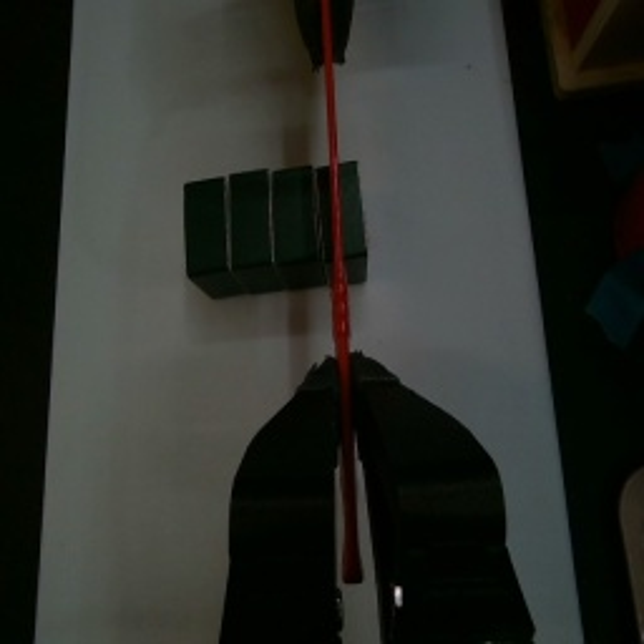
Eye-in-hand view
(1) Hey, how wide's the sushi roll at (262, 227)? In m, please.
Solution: About 0.02 m, judging by the image.
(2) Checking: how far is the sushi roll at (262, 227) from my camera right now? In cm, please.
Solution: It's roughly 19 cm from the lens.
